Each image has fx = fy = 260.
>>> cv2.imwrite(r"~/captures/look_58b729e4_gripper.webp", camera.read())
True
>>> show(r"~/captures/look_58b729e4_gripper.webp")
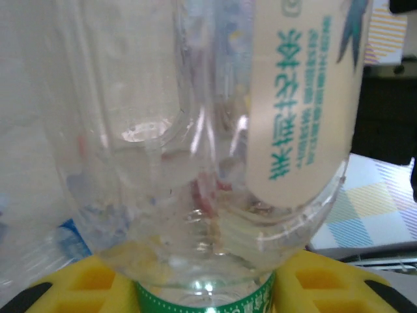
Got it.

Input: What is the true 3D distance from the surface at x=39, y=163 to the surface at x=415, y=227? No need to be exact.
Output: ~79 centimeters
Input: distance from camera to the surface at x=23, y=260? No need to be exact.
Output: ~27 centimeters
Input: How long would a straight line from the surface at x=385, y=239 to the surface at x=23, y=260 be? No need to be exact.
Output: ~78 centimeters
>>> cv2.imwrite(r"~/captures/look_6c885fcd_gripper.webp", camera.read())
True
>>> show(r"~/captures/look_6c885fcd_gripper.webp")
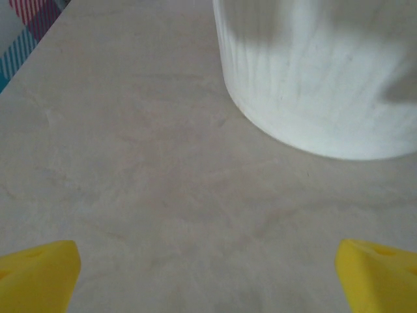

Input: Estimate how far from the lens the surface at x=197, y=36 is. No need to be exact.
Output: ~30 centimeters
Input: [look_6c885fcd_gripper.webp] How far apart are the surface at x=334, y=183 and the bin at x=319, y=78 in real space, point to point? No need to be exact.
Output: ~9 centimeters
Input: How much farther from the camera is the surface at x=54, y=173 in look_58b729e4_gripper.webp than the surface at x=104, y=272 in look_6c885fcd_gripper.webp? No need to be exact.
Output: 15 centimeters
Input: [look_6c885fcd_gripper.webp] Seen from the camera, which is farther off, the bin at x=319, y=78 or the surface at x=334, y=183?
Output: the surface at x=334, y=183
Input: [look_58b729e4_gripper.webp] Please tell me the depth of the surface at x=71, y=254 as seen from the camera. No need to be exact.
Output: ~29 centimeters
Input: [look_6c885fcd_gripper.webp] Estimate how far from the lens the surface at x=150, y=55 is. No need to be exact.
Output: ~29 centimeters
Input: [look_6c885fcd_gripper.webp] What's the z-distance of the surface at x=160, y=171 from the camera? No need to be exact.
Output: ~21 centimeters
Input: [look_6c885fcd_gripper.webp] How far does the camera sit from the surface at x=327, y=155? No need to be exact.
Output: ~20 centimeters
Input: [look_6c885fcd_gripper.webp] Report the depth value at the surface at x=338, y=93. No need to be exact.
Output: ~14 centimeters
